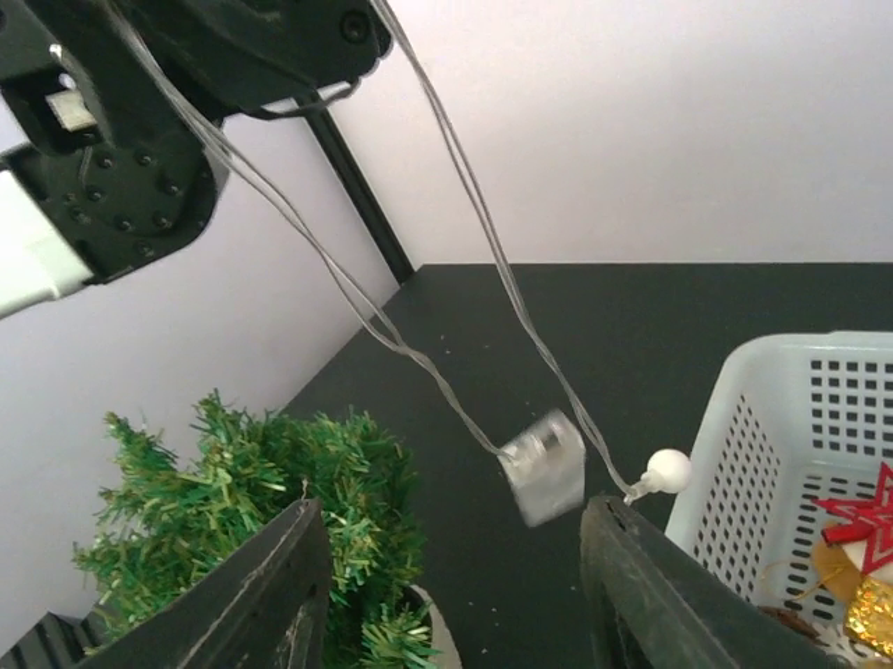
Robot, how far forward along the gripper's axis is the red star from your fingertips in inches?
~7.7 in.
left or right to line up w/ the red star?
Right.
